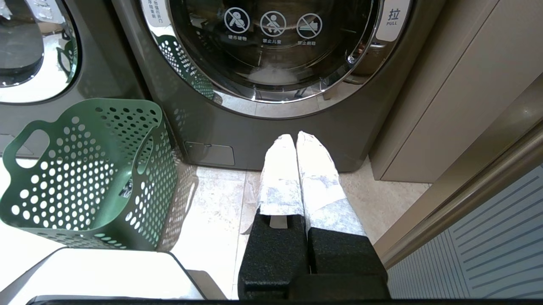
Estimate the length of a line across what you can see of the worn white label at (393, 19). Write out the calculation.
Actual size ≈ 4.9 cm
Endpoints: (381, 16), (404, 22)
Size in the image = √((404 − 381)² + (22 − 16)²) = 24 px
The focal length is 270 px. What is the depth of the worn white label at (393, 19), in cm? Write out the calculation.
Distance = focal length × actual size / size in the image = 270 × 4.9 / 24 = 55.1 cm
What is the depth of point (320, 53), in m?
0.62
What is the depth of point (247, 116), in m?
0.76
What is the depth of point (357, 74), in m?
0.64
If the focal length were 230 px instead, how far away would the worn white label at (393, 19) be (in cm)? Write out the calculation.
Distance = focal length × actual size / size in the image = 230 × 4.9 / 24 = 47.0 cm
